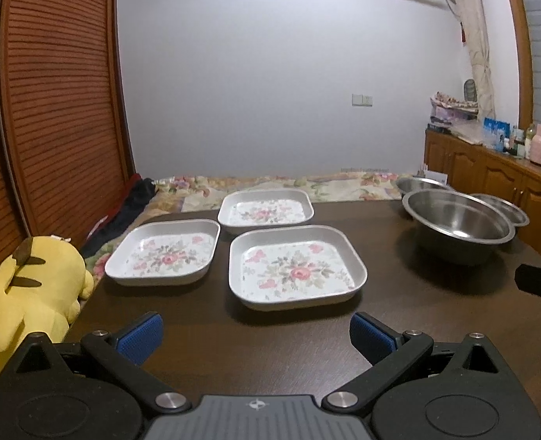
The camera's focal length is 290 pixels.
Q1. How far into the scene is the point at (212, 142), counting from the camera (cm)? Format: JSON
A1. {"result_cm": 220.8}

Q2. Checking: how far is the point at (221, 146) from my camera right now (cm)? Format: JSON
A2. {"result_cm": 222.3}

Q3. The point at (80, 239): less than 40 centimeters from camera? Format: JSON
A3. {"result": false}

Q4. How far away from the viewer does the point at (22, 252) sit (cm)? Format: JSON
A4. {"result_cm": 50.7}

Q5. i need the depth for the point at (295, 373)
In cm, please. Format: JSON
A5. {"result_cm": 21.0}

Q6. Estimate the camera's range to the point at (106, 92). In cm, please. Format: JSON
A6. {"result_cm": 107.0}

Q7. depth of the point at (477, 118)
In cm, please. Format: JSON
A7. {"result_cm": 173.5}

